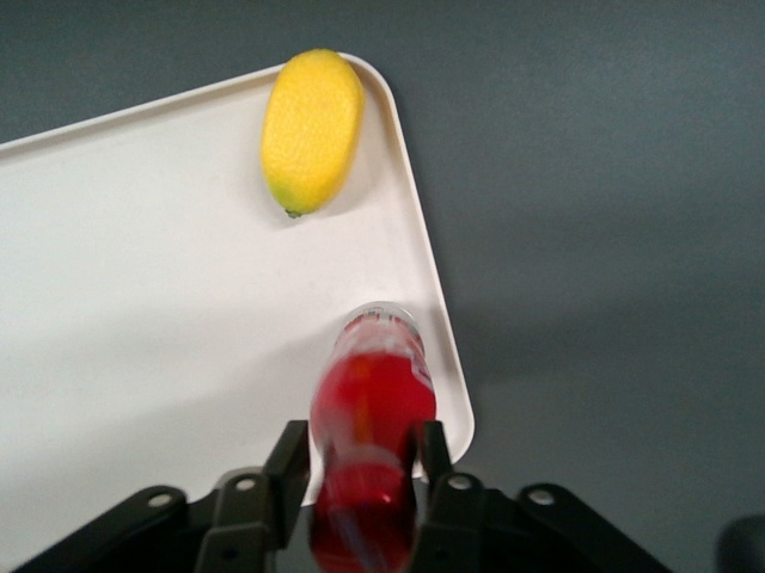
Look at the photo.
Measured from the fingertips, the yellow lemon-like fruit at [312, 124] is 144 mm away.
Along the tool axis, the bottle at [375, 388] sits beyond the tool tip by 5 mm.
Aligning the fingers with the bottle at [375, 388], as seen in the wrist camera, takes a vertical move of 18 mm up.
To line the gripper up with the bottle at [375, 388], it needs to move 6 mm right.
